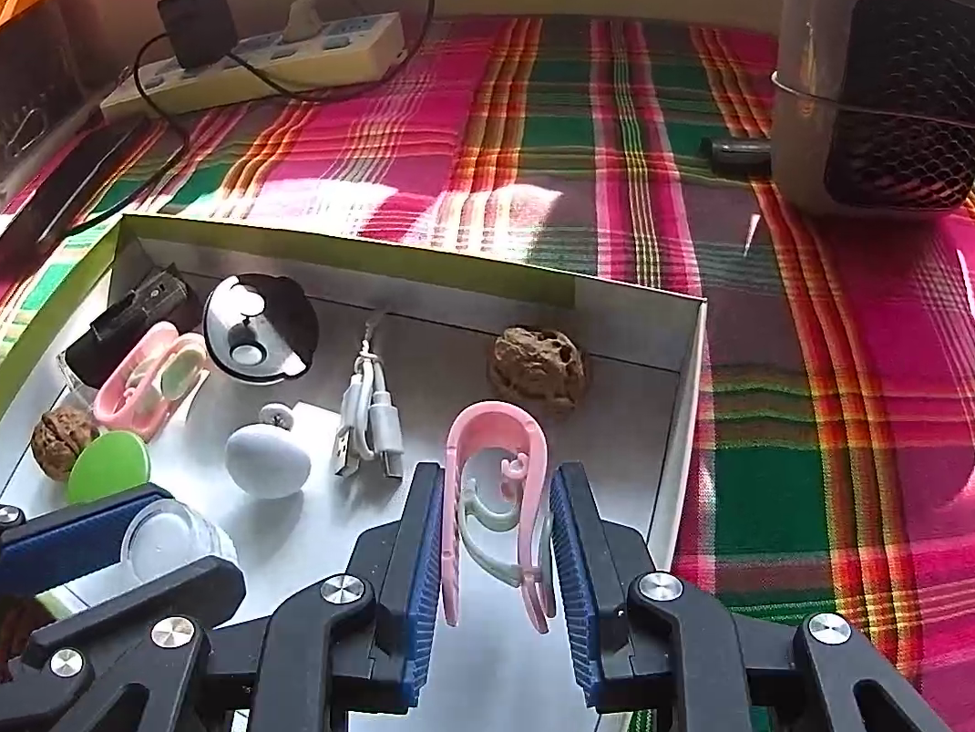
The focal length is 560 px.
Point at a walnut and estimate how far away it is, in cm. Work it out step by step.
Position in the image: (534, 365)
Endpoints: (489, 356), (586, 377)
Size in pixels = √((586 - 489)² + (377 - 356)²) = 99 px
Actual size ≈ 2.8 cm
Depth = focal length · actual size / size in pixels = 560 · 2.8 / 99 = 15.8 cm
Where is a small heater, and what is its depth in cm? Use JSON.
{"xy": [894, 31], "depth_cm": 14.2}
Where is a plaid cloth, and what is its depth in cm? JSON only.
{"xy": [924, 451], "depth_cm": 14.7}
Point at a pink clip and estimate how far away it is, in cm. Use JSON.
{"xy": [488, 427], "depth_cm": 12.4}
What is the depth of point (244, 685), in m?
0.063
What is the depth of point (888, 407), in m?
0.159
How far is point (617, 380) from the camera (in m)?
0.174
